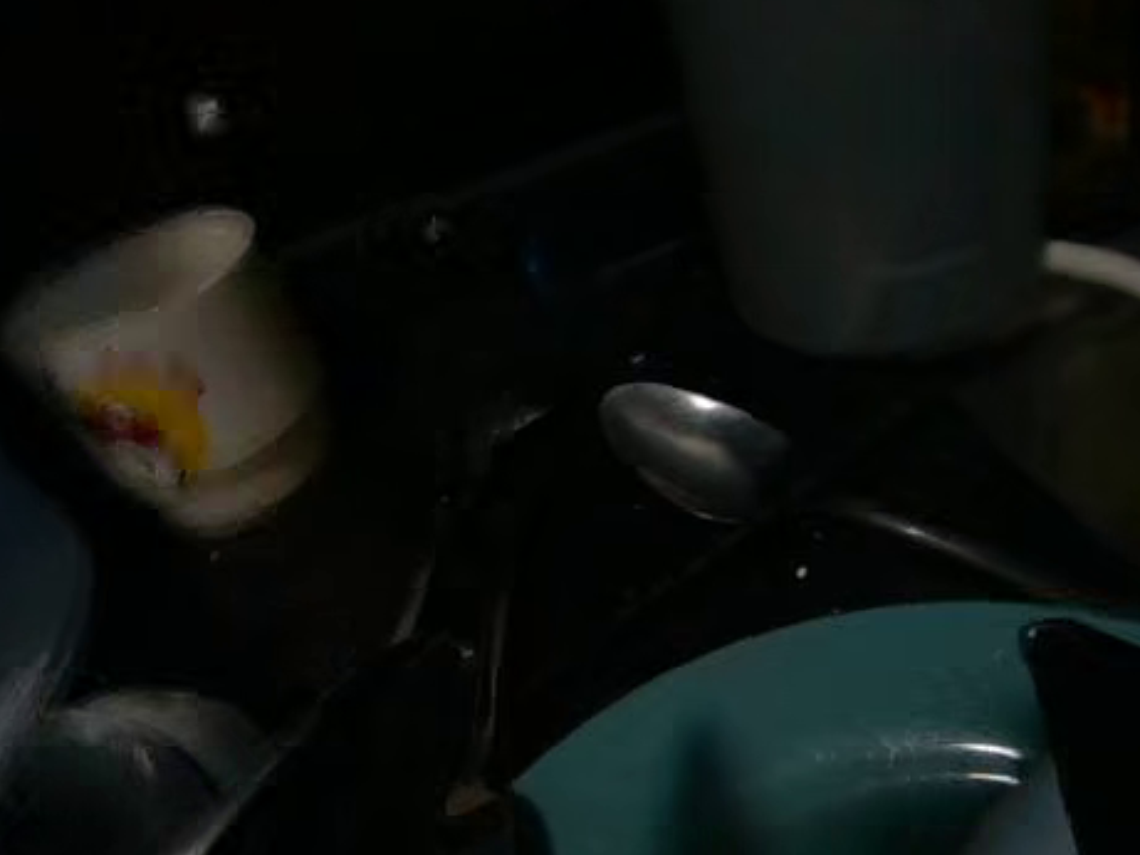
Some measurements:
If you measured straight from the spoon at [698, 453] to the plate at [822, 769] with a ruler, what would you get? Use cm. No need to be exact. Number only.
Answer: 11
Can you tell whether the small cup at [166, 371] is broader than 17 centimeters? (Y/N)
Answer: N
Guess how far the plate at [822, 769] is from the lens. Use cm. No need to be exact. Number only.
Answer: 22
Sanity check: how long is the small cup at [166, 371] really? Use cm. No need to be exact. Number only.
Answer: 11
